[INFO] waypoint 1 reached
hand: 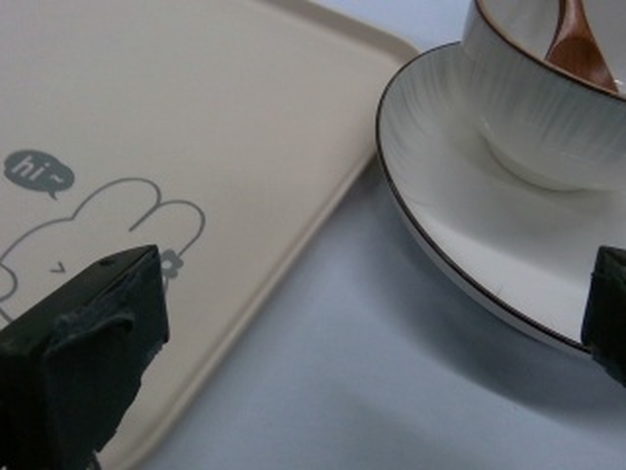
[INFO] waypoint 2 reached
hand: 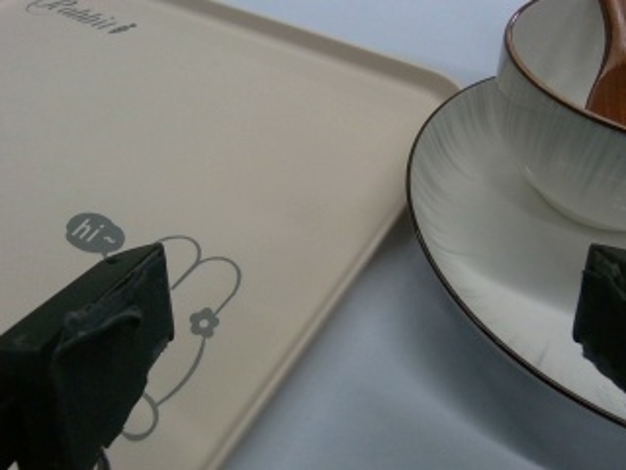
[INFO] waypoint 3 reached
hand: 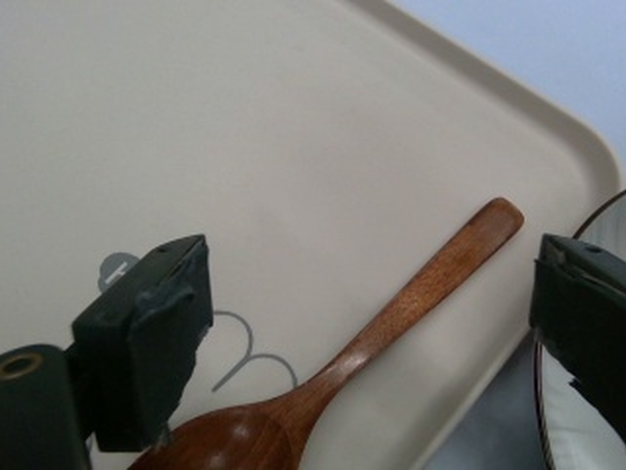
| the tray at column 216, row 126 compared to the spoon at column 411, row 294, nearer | the spoon |
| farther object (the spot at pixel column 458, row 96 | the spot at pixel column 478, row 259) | the spot at pixel column 458, row 96 |
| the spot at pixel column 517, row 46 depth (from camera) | 0.22 meters |
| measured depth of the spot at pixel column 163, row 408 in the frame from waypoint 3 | 0.08 meters |
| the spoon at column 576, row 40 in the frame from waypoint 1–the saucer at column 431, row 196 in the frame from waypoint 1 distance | 0.09 meters |
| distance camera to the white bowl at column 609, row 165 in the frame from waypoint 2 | 0.12 meters |
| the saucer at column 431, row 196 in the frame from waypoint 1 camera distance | 0.18 meters |
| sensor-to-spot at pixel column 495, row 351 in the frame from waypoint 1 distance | 0.15 meters |
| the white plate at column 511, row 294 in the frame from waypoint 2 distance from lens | 0.16 meters |
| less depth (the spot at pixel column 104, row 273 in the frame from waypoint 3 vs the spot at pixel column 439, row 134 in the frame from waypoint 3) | the spot at pixel column 104, row 273 in the frame from waypoint 3 |
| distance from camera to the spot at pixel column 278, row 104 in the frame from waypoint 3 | 0.20 meters |
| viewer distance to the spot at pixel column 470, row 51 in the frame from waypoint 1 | 0.16 meters |
